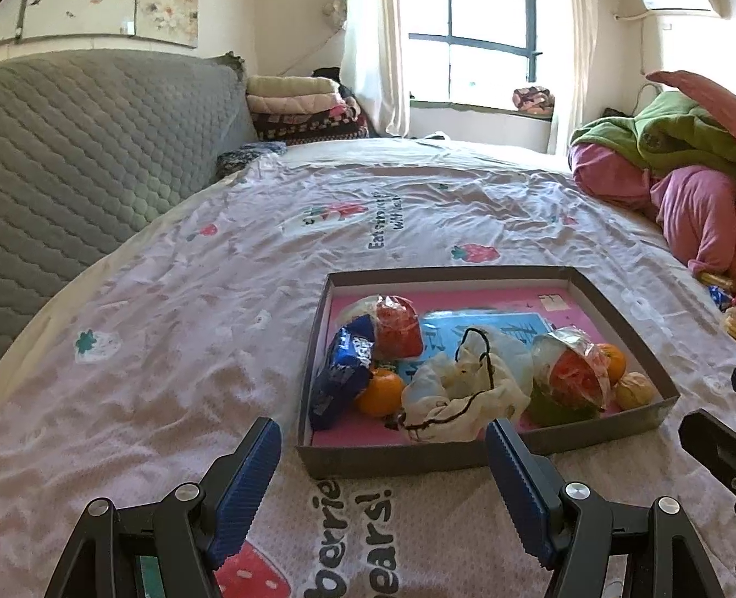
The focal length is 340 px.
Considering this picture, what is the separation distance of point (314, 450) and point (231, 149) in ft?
4.936

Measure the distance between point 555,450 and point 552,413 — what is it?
28 millimetres

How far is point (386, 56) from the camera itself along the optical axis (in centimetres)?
209.4

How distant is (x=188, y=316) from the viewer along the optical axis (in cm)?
35.8

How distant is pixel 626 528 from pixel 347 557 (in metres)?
0.151

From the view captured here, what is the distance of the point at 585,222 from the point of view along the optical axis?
1.898 feet

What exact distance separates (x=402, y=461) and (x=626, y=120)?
116.1 centimetres

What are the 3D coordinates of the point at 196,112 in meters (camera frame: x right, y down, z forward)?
(-0.648, -0.715, 1.023)

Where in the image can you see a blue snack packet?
[343,374]

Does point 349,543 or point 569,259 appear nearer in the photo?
point 349,543

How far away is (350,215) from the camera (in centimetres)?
59.9

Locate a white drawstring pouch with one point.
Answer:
(463, 396)

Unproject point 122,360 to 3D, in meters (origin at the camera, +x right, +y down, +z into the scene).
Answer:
(-0.272, 0.060, 0.298)

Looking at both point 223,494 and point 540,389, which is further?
point 540,389

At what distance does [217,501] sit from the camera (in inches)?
2.58

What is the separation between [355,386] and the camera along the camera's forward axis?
0.213 m

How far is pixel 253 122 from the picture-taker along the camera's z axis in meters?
1.645

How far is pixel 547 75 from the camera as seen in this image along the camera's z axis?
8.129ft

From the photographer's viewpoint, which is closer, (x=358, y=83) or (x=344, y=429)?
(x=344, y=429)

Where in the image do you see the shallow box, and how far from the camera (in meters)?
[601,432], 0.189 meters
